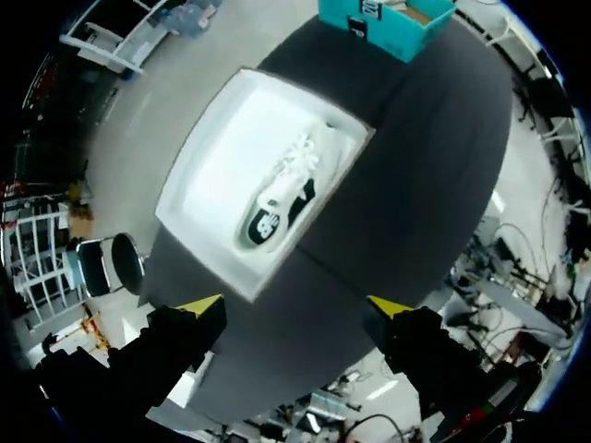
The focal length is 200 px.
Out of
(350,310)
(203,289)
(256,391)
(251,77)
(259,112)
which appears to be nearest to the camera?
(251,77)

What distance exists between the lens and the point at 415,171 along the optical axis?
1.190 ft

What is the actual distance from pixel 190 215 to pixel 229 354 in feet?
1.44

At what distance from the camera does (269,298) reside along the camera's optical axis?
0.44m

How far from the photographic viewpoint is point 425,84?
0.32m

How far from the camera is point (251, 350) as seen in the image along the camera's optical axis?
47.8 centimetres

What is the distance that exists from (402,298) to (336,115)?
1.415 ft

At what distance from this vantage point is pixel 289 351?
462mm

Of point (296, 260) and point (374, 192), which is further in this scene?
point (296, 260)

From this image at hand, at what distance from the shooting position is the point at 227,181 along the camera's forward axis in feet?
1.36

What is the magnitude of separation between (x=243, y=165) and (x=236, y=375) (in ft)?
2.18

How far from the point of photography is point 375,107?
1.158 ft

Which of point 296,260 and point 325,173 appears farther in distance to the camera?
point 296,260

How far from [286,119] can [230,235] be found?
0.29 metres

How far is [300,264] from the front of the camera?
0.42 m

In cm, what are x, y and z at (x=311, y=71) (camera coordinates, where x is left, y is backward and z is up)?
(-3.4, -35.6, 37.3)

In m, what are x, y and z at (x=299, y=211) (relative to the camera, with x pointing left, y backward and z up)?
(-0.004, -0.347, 0.027)

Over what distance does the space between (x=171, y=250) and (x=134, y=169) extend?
107.3cm

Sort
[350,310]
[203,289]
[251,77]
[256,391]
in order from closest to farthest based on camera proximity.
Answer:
[251,77] → [350,310] → [203,289] → [256,391]

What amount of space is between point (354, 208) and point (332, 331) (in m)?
0.31

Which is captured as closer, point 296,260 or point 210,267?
point 210,267

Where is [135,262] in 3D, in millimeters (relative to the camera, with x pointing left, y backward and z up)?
(850, -751, -186)

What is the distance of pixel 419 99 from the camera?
0.33 m
